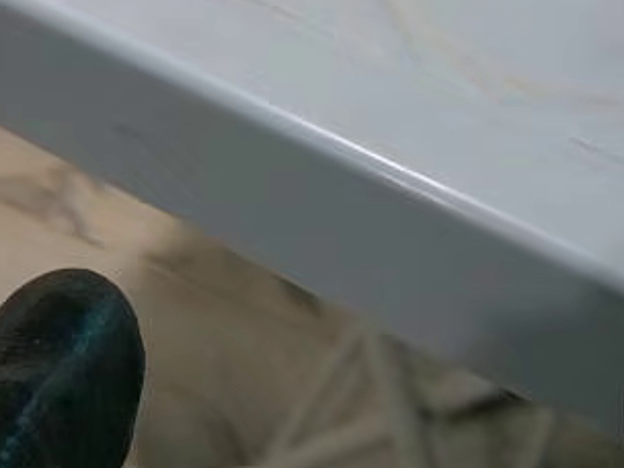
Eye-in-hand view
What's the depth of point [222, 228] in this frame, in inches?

Depth: 7.4 in.

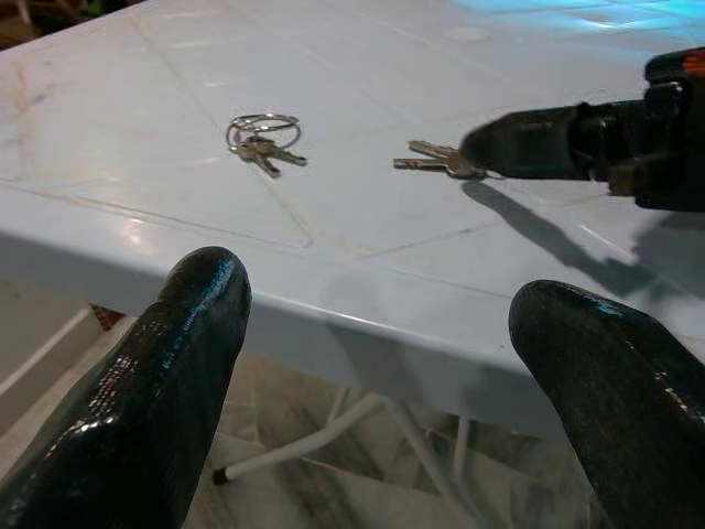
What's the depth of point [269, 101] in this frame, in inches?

Depth: 12.3 in.

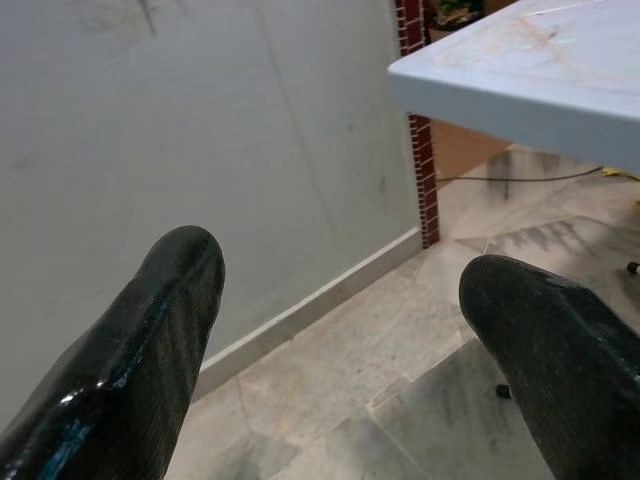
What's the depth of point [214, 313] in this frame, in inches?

Depth: 3.9 in.

